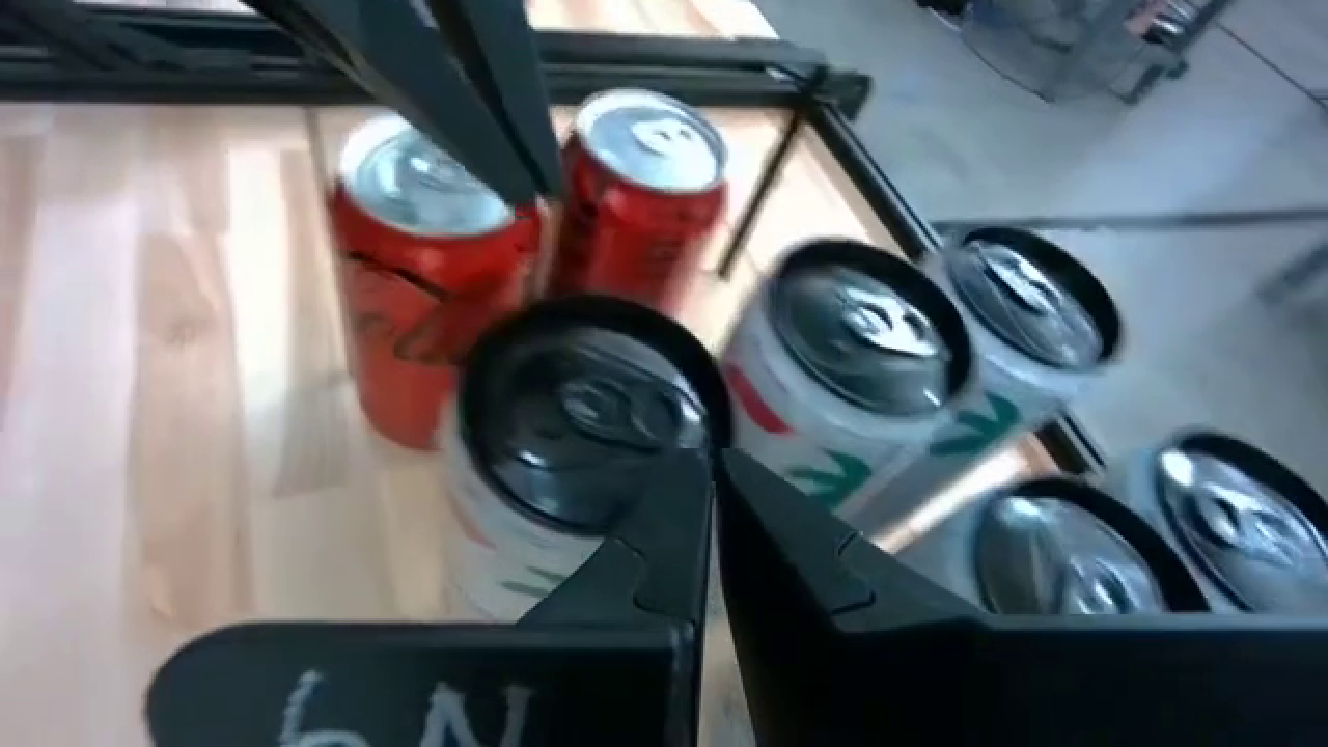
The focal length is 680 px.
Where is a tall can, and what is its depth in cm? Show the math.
Pixel: (851, 349)
Edge pixels: (749, 301), (933, 433)
Apparent size = √((933 - 749)² + (433 - 301)²) = 226 px
True size ≈ 5.1 cm
Distance from the camera = focal length · true size / apparent size = 680 · 5.1 / 226 = 15.3 cm
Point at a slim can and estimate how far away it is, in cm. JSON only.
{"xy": [1219, 496], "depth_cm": 15.6}
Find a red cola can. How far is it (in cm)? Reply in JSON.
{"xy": [440, 247], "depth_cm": 18.8}
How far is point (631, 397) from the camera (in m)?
0.130
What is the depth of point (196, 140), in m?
0.405
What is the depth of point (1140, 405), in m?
1.799
